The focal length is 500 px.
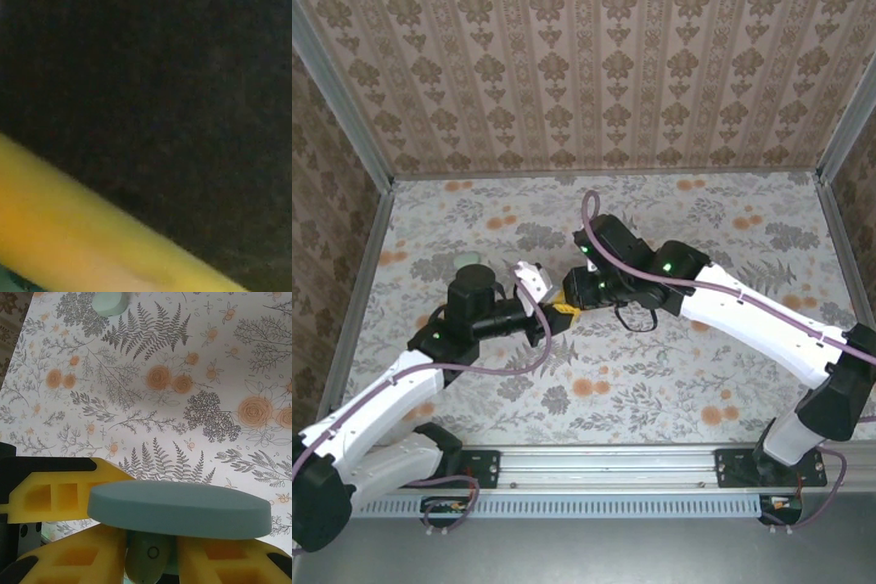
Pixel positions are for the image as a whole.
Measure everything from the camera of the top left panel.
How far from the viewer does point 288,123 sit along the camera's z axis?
0.037 meters

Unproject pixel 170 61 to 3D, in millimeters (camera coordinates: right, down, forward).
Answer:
(2, -6, 34)

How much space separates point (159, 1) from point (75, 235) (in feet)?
0.069

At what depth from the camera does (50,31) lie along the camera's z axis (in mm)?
33

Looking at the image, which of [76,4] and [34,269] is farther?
[34,269]

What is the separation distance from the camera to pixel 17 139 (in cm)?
3.7

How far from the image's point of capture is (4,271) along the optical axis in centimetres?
7.7

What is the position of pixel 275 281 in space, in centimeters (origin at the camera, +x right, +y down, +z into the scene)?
(1.1, 1.1, 4.4)

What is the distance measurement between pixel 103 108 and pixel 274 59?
12 millimetres

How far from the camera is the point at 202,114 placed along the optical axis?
3.6 centimetres

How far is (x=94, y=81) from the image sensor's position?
0.035 meters

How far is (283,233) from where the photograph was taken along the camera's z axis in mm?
41

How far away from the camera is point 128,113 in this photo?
36 mm

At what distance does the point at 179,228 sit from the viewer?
0.134 ft

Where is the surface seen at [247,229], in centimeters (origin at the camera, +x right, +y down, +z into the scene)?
(0.8, 0.6, 4.1)

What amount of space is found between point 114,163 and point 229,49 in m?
0.012
